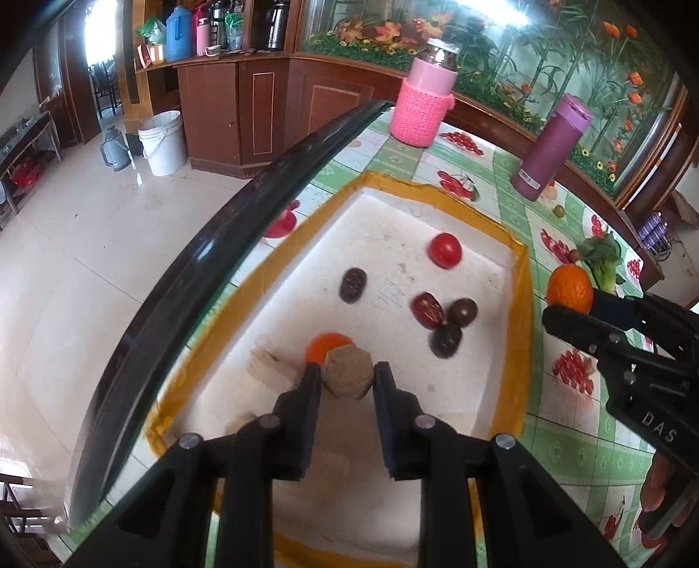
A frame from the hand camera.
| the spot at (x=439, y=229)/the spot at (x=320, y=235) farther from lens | spot at (x=439, y=229) |
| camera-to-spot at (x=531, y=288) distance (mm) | 191 |
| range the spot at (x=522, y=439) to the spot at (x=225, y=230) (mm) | 314 |
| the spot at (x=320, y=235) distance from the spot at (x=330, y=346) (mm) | 109 |
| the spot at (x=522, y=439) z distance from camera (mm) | 170 |
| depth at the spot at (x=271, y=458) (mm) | 63 |
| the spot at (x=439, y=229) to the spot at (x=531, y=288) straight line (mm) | 114 |
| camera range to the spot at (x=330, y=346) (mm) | 157 |
